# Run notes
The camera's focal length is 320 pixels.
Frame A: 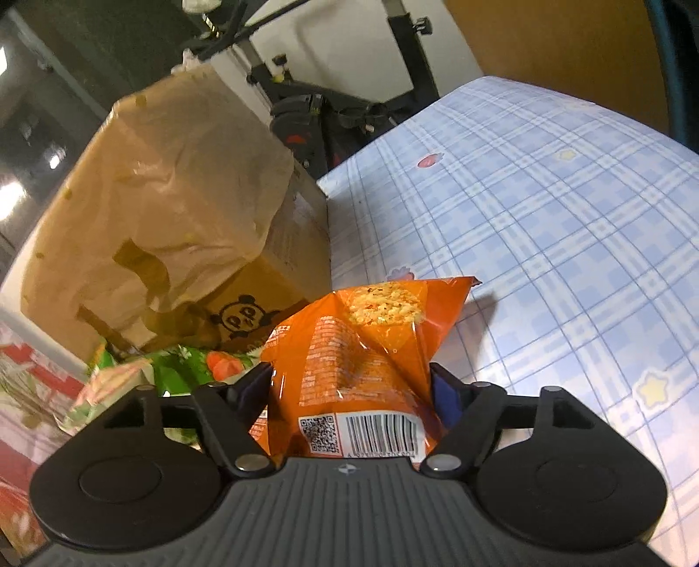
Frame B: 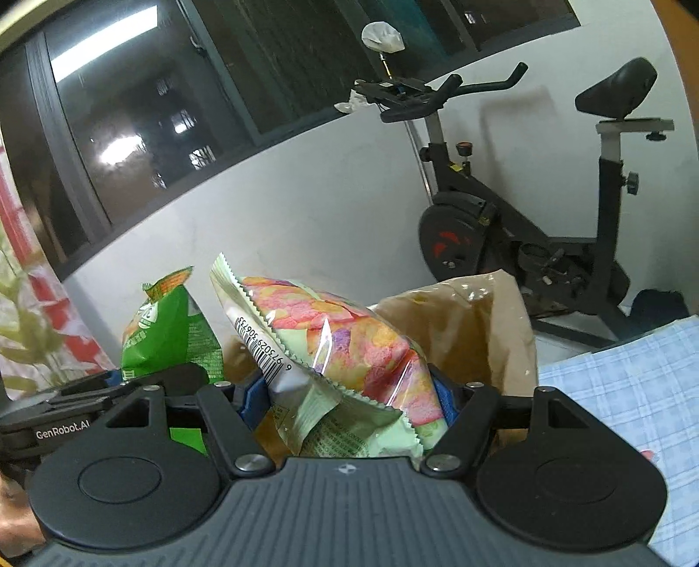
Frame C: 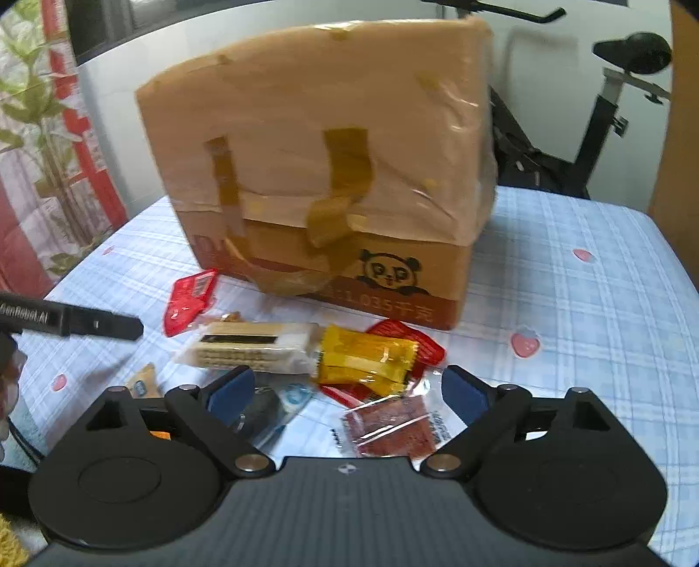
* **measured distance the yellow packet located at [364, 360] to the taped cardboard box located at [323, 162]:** 13.0 cm.
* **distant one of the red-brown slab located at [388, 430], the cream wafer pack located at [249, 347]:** The cream wafer pack.
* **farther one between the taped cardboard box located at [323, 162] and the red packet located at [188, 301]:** The red packet.
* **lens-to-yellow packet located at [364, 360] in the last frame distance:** 21.5 cm.
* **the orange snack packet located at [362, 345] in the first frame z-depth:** 12.2 cm.
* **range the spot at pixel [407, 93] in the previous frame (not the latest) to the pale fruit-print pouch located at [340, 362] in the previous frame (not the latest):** 115.2 cm.
